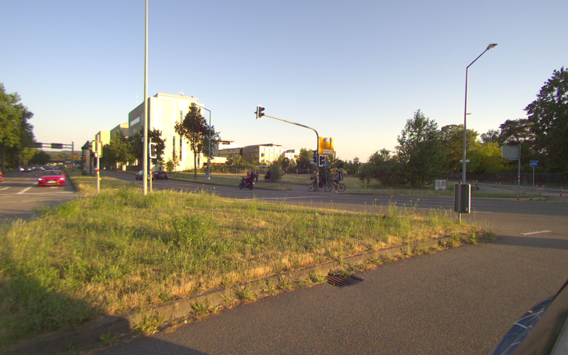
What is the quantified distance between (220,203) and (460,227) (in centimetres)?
771

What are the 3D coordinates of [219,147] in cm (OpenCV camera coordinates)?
(-954, -423, 4449)

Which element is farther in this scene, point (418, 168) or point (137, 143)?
point (137, 143)

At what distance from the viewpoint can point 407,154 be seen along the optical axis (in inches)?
1232

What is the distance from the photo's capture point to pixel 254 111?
844 inches

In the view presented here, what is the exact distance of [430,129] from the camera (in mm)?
30559

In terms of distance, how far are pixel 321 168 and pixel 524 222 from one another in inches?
952

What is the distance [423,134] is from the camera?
31.1m

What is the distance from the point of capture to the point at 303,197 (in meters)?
19.3

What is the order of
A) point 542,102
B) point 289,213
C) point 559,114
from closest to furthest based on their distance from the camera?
point 289,213 < point 559,114 < point 542,102

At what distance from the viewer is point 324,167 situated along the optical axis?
33.9 metres

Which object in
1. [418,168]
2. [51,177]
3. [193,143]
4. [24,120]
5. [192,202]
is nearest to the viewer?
[192,202]

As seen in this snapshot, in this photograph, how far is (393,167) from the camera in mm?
31098

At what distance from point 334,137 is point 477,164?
179ft

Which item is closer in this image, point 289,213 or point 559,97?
point 289,213

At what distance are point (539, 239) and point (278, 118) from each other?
1818cm

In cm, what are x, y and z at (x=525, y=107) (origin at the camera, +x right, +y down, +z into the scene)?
(4540, -1276, 5727)

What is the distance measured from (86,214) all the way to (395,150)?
2973 centimetres

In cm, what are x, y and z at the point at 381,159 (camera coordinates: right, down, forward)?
(1020, -181, 3186)

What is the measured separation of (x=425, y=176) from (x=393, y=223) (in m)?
26.6

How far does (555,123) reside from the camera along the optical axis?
2115 inches

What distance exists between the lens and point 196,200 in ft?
40.2

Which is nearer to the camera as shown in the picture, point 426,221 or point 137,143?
point 426,221
